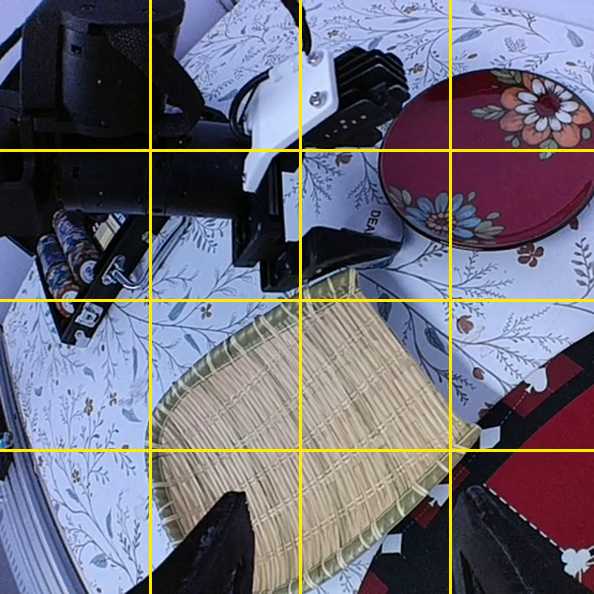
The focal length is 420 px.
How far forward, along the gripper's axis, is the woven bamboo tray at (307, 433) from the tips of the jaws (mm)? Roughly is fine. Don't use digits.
One hundred thirty millimetres
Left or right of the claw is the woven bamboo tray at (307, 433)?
Left
